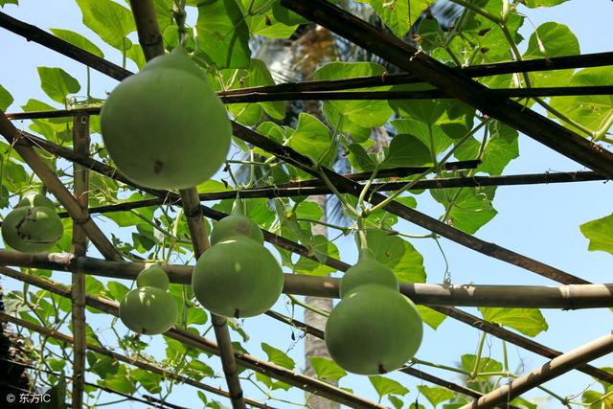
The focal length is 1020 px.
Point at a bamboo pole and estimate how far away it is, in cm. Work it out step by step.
Location: (405, 209)
Edges: (233, 125), (586, 281)
Span in the image = √((586 - 233)² + (281 - 125)²) = 386 px
True span ≈ 94.5 cm
Distance = focal length × true span / span in the image = 1020 × 94.5 / 386 = 249.7 cm
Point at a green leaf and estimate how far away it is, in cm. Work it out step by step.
Location: (353, 107)
Edges: (333, 62), (372, 126)
Span in the image = √((372 - 333)² + (126 - 62)²) = 75 px
True span ≈ 17.2 cm
Distance = focal length × true span / span in the image = 1020 × 17.2 / 75 = 233.9 cm
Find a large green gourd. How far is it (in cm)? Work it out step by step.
Location: (166, 124)
Edges: (151, 60), (181, 188)
Span in the image = √((181 - 151)² + (188 - 60)²) = 131 px
True span ≈ 19.9 cm
Distance = focal length × true span / span in the image = 1020 × 19.9 / 131 = 154.9 cm
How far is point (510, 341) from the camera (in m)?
2.87
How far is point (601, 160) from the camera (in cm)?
212.7
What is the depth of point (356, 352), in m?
1.71
